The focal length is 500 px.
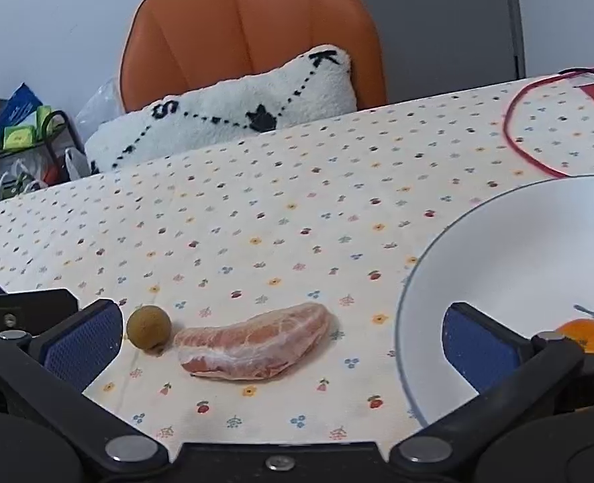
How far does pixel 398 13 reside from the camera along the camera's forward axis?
5.479ft

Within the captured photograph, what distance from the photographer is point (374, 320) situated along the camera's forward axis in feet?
0.894

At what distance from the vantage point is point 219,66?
34.92 inches

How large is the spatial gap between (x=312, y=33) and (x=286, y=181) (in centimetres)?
53.3

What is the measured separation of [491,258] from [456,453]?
0.697 ft

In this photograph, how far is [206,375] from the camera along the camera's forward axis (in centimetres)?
26.1

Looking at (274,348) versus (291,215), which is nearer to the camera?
(274,348)

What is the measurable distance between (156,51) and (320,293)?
28.02 inches

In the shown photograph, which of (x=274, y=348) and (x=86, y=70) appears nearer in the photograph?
(x=274, y=348)

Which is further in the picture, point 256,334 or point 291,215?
point 291,215

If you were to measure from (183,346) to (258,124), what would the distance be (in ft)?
1.965

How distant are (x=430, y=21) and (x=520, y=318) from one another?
1.719m

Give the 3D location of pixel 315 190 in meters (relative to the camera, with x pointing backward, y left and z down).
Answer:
(-0.400, -0.015, -0.041)

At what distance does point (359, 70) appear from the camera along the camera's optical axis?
32.24 inches

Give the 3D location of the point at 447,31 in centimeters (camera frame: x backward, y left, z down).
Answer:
(-170.6, -57.3, -77.2)

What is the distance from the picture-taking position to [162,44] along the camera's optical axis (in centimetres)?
84.6

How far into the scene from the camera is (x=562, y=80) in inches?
17.86

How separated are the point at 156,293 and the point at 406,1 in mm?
1660

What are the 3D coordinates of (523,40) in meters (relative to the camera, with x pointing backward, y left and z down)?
(-1.697, -0.892, -0.757)

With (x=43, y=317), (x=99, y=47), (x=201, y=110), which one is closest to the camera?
(x=43, y=317)

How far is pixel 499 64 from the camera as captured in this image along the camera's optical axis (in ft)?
5.804

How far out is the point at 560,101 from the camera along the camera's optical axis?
0.415m

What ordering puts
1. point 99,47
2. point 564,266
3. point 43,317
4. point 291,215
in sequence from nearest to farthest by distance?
point 43,317, point 564,266, point 291,215, point 99,47
